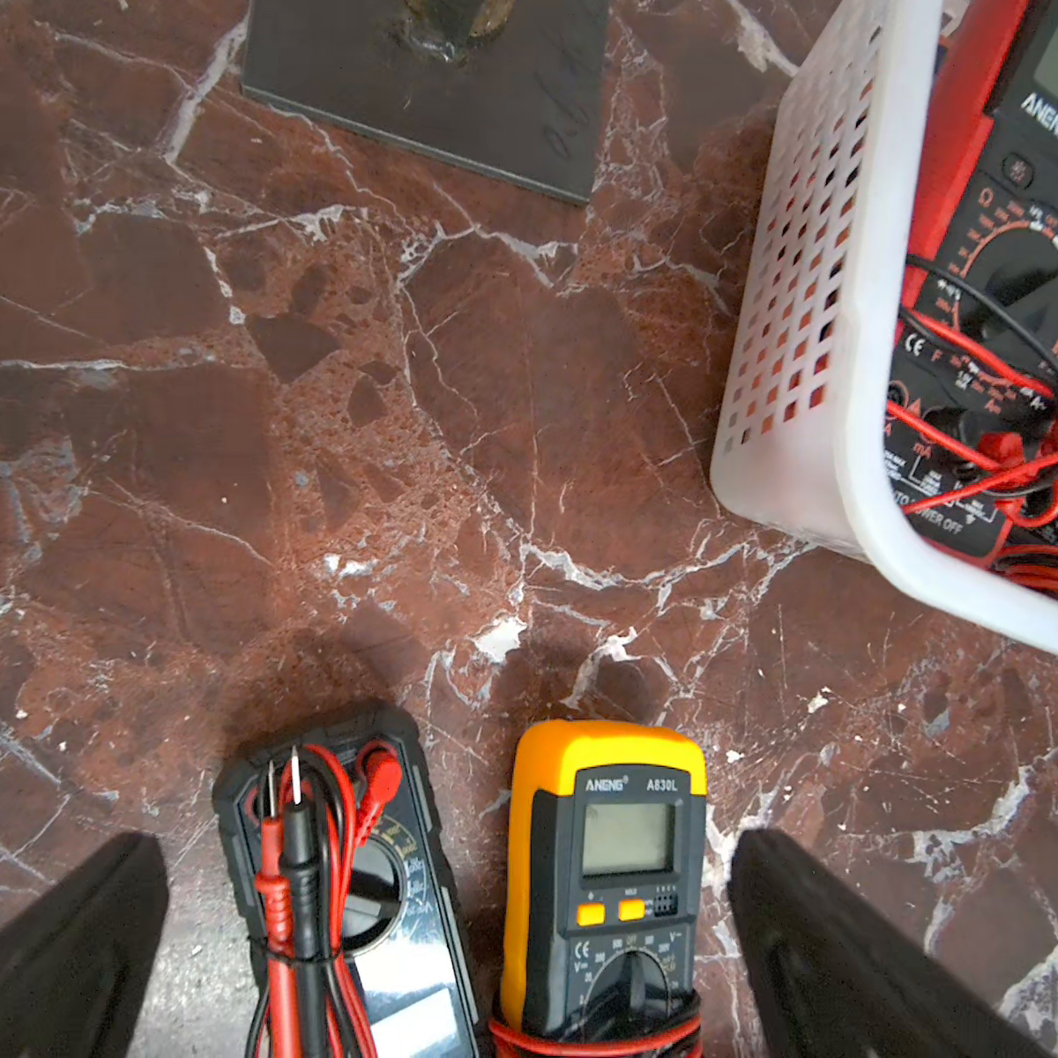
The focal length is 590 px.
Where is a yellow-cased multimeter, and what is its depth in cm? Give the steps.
Location: (611, 784)
Edges: (508, 876), (700, 886)
Size in the image = √((700 - 508)² + (886 - 876)²) = 192 px
True size ≈ 7.1 cm
Distance from the camera = focal length · true size / size in the image = 590 · 7.1 / 192 = 21.8 cm
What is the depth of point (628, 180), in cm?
26.1
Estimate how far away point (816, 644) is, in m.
0.274
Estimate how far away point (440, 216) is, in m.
0.236
